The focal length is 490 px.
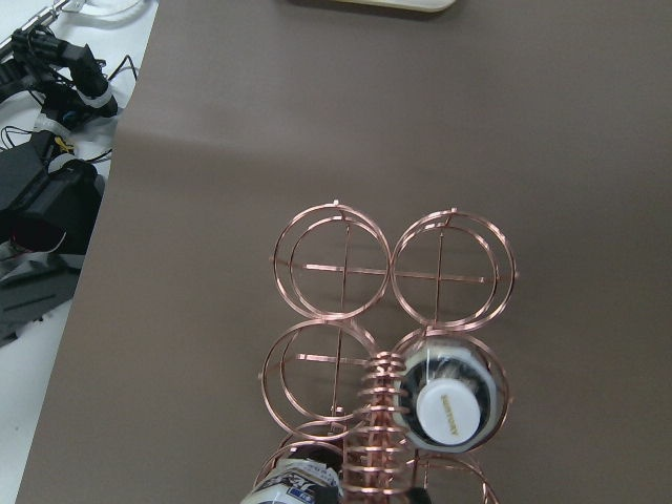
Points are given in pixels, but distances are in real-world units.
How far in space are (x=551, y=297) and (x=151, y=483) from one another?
0.443 metres

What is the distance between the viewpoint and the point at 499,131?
517mm

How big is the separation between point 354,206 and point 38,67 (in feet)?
1.385

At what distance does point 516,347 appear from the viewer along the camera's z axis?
19.13 inches

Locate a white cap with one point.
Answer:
(446, 404)

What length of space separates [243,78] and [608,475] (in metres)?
0.552

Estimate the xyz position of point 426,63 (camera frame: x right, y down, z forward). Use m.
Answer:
(0.099, -0.209, 0.533)

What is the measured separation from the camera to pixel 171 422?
0.497m

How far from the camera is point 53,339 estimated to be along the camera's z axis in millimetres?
613

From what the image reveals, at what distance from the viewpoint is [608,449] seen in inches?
18.40

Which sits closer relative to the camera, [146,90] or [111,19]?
[146,90]

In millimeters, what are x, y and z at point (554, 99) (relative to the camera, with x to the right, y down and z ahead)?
(232, -165, 518)

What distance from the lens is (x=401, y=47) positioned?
53.7cm

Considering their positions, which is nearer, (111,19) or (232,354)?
(232,354)

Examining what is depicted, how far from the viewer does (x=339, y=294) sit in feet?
1.657

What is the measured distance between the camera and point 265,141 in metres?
0.533

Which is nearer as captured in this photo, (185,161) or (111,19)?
(185,161)

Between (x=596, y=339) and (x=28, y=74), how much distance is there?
0.714 metres
